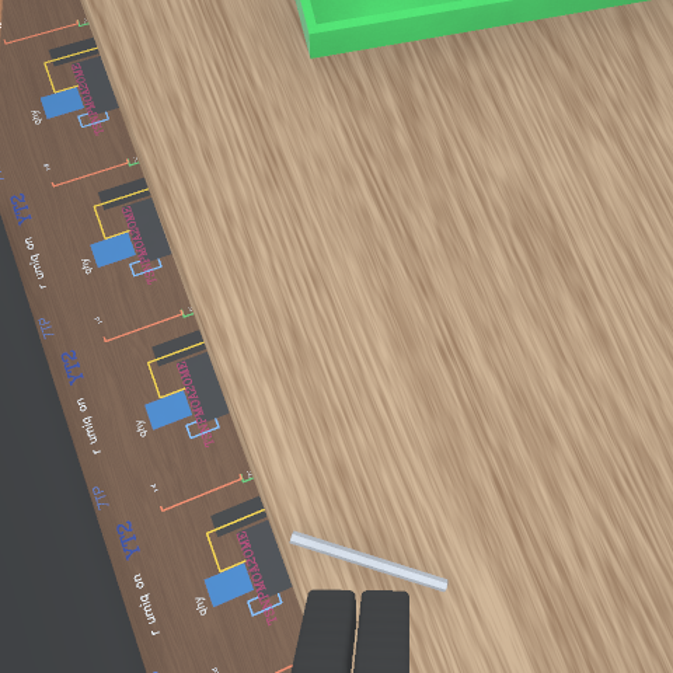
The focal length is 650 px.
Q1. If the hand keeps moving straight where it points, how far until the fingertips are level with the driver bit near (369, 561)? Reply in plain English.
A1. About 7 cm.

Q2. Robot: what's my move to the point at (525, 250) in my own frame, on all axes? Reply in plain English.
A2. Move 5 cm right, 4 cm up and 13 cm forward.

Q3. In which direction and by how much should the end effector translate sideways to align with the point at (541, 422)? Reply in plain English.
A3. Roughly 6 cm right for the point at (541, 422).

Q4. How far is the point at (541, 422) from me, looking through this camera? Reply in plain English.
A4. 22 cm from the camera.

